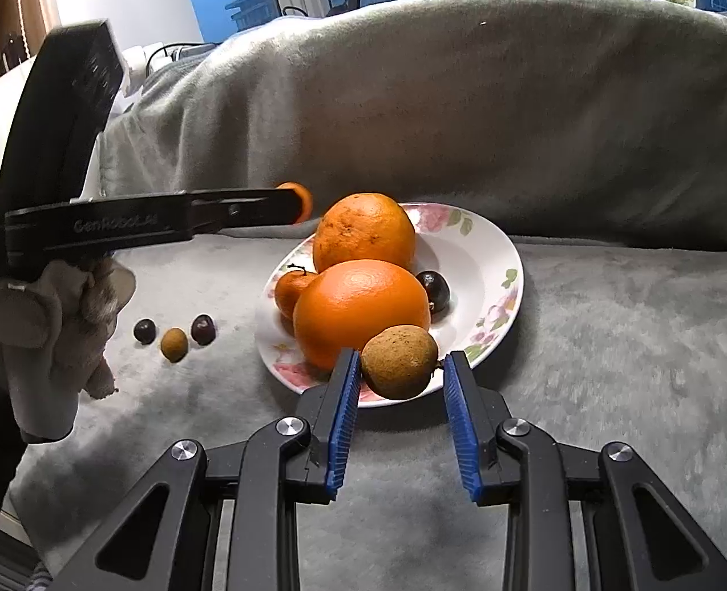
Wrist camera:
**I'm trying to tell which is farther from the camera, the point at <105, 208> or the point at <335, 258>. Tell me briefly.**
The point at <335, 258>, by depth.

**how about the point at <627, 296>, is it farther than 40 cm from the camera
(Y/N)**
N.

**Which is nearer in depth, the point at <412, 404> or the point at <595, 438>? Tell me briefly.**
The point at <595, 438>, by the look of it.

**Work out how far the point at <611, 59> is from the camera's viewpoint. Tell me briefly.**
It's roughly 13.9 cm from the lens.

